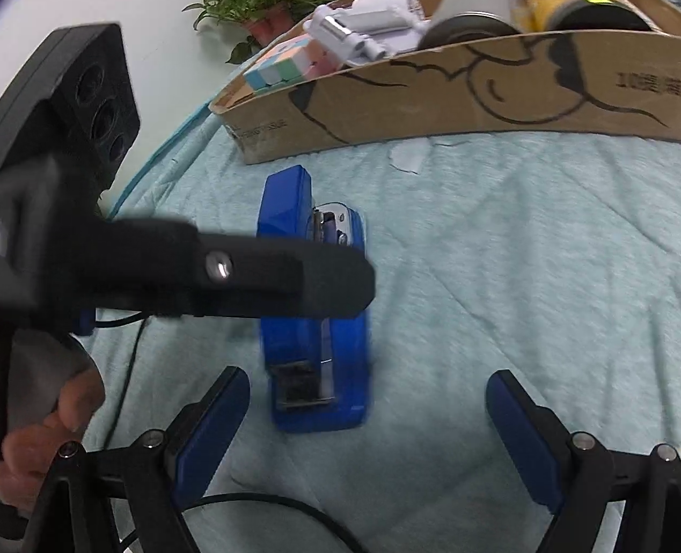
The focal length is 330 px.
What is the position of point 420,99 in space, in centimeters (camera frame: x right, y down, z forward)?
(4.9, -11.1, 18.1)

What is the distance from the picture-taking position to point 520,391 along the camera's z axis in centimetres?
8.6

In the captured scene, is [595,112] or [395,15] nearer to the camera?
[595,112]

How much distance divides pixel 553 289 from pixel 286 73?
0.218 m

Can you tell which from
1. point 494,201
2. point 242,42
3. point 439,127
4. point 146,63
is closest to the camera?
point 494,201

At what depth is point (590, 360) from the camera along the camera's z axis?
0.310 feet

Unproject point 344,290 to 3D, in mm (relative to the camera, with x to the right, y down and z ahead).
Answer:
(1, 4, 85)

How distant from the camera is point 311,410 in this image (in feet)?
0.427

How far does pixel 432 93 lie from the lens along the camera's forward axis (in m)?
0.174

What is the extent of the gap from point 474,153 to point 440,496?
0.182 metres

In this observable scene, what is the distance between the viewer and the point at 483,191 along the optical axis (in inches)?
6.33

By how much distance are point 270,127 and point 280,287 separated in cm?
23.0

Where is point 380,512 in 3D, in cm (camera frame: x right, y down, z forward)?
(1.4, 9.2, 10.4)

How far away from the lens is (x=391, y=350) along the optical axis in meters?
0.141

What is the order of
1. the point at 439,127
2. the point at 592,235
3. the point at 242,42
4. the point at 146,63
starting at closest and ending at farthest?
the point at 592,235 → the point at 439,127 → the point at 146,63 → the point at 242,42

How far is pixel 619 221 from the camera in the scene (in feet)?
0.366

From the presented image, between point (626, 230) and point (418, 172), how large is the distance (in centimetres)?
12.6

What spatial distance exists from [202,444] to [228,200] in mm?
263

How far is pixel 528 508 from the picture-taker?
0.079m

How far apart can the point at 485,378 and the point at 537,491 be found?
0.186 ft

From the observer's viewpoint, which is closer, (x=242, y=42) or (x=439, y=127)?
(x=439, y=127)

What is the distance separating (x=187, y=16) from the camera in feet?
2.171

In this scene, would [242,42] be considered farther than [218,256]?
Yes
